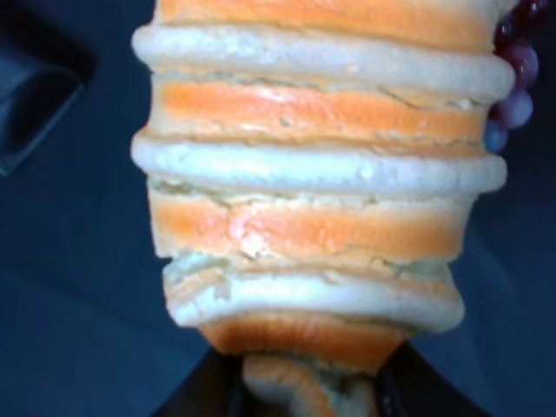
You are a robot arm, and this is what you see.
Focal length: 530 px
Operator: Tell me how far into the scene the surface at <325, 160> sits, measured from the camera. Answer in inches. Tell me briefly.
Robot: It's roughly 3.0 in from the lens.
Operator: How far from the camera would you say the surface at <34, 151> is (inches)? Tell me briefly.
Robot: Estimated at 11.9 in.
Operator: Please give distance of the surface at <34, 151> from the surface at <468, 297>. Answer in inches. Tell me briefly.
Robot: roughly 9.7 in
